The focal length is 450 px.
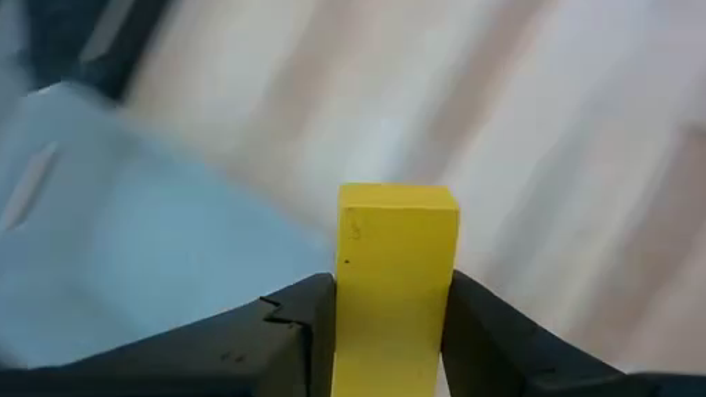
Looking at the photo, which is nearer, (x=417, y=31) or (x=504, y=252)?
(x=504, y=252)

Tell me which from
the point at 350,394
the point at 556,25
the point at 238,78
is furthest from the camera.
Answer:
the point at 238,78

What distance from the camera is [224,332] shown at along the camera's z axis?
6.7cm

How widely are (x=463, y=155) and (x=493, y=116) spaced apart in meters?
0.028

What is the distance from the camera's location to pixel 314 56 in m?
0.293

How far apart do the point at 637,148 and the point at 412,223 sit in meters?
0.214

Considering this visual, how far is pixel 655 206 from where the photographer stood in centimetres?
24.3

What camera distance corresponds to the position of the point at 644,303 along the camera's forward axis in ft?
0.786

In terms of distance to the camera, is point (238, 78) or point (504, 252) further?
point (238, 78)

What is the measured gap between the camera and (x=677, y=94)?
24.6 cm

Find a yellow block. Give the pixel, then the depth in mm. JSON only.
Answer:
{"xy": [394, 289], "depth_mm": 96}

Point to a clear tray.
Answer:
[131,269]

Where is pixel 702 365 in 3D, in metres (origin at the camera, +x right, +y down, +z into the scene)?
(0.181, 0.087, 0.231)

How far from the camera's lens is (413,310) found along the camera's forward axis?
0.097 m

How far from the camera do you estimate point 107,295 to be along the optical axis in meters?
0.296

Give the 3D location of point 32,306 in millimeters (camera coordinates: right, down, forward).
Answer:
(-182, 61, 244)

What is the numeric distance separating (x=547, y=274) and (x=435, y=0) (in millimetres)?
176

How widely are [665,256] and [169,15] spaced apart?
34.4 centimetres

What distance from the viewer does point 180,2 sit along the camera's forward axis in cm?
31.7
